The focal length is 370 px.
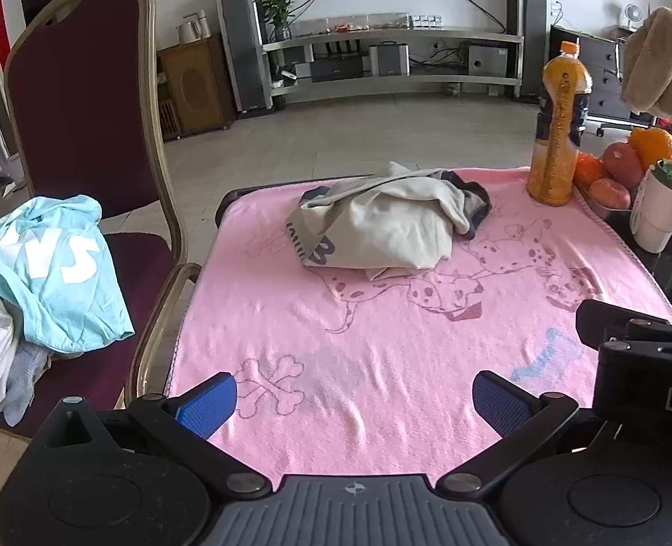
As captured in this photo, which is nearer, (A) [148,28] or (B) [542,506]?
(B) [542,506]

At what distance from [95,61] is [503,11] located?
8.191 feet

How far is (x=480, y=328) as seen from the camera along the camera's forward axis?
1.208 ft

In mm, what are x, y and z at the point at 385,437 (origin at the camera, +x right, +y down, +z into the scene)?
(42, 142, 298)

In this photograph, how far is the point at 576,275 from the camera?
15.76 inches

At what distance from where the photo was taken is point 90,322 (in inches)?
13.23

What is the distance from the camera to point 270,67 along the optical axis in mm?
2145

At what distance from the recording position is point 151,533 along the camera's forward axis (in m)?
0.042

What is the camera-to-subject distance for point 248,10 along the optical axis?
183.6 centimetres

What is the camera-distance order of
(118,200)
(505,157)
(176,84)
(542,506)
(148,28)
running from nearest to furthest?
(542,506) → (148,28) → (118,200) → (505,157) → (176,84)

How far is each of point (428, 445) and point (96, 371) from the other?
383 millimetres

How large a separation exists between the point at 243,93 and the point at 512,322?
231.5cm

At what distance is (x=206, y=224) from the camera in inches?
54.50

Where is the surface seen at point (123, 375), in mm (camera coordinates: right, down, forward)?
(-271, 125, 404)

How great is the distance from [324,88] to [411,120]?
1.970 feet

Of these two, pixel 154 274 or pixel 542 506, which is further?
pixel 154 274

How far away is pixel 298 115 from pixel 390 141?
775mm

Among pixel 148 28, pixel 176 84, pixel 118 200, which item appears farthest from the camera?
pixel 176 84

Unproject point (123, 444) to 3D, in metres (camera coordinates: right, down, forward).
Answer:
(-0.058, 0.045, 0.081)

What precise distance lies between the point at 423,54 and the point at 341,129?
0.831 meters

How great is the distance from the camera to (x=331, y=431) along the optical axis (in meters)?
0.306

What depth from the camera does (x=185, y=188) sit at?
1.667 metres

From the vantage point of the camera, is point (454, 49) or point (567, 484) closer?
point (567, 484)
